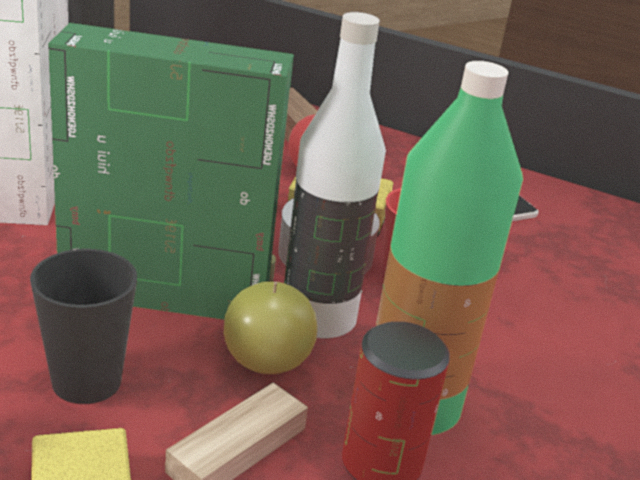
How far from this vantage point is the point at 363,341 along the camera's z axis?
0.67 metres

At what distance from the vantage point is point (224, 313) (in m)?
0.86

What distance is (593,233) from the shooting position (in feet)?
3.61

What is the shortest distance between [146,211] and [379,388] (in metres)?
0.29

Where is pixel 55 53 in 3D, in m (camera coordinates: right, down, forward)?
(-0.218, -0.153, 0.739)

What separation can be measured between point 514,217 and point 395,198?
0.744ft

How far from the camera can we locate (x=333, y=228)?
0.80 meters

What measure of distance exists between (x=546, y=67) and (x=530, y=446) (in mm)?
2294

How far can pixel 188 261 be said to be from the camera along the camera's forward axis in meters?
0.83

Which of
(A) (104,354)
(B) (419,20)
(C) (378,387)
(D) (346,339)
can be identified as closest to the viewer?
(C) (378,387)

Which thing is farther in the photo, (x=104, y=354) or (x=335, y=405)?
(x=335, y=405)

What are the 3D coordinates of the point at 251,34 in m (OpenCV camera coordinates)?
(-0.105, -0.315, 1.376)

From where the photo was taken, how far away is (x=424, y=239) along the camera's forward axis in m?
0.67

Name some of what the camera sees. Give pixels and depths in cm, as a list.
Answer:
- box [169, 160]: 78.2 cm
- bottle [338, 187]: 77.5 cm

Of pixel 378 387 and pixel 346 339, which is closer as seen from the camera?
pixel 378 387

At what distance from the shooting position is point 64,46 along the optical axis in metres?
0.73

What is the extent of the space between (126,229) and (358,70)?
0.26m

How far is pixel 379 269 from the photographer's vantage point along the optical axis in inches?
38.39
